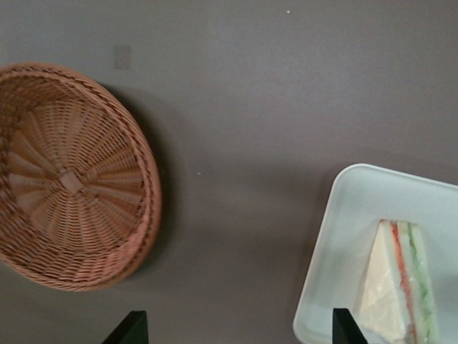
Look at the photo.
Would a 70 millimetres advance of the TCP along its approach vector fall short of the sandwich @ [402, 285]? True or false?
True.
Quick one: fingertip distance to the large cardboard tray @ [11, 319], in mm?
I can't see the large cardboard tray here.
Give a pixel on the basket, and its distance along the optical axis in mm.
[68, 174], 435 millimetres
Give me the side offset to the tray @ [323, 266], measured from the fingertips. Measure in mm.
96 millimetres to the right.
